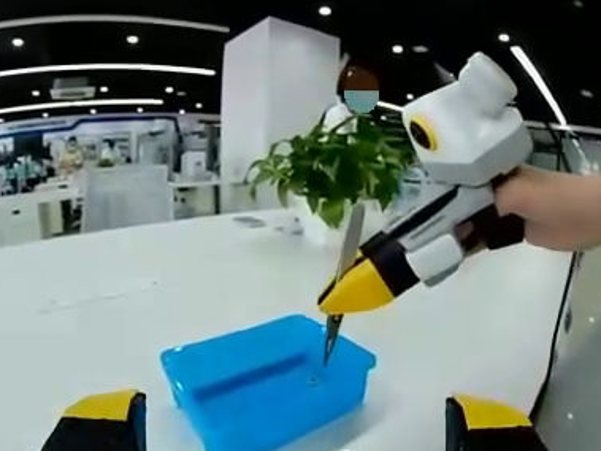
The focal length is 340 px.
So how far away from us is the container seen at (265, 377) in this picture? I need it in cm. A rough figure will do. The camera sees the container seen at (265, 377) at a depth of 33 cm.
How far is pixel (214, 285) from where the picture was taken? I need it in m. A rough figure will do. The distance from the camera to pixel (214, 285) is 0.59 m.
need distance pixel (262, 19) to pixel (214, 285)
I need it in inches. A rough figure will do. As the crow flies, pixel (262, 19) to pixel (214, 285) is 131 in.
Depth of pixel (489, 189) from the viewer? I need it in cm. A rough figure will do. The depth of pixel (489, 189) is 18 cm.
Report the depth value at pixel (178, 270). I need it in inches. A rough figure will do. The camera is separated from pixel (178, 270) by 26 in.
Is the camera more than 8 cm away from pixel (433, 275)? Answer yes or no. Yes
